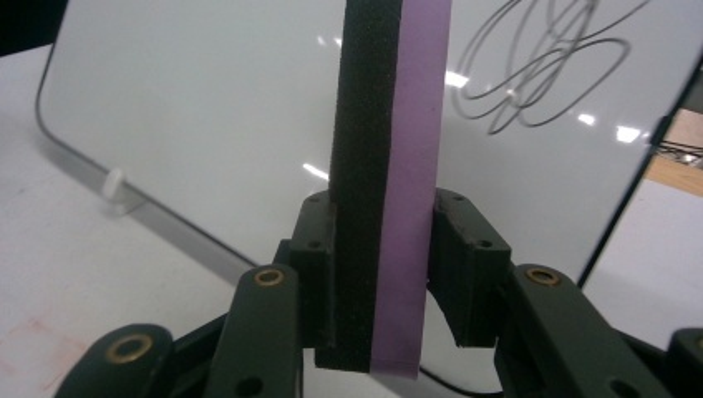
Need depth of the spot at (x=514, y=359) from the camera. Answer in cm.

7.1 cm.

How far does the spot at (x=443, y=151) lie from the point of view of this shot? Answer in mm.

179 mm.

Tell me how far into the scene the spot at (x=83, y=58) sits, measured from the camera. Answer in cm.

27.6 cm.

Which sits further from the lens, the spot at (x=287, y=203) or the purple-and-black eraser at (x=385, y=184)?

The spot at (x=287, y=203).

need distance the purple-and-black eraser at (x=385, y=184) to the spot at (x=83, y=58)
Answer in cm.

30.0 cm.

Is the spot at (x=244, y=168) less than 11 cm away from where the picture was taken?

No.

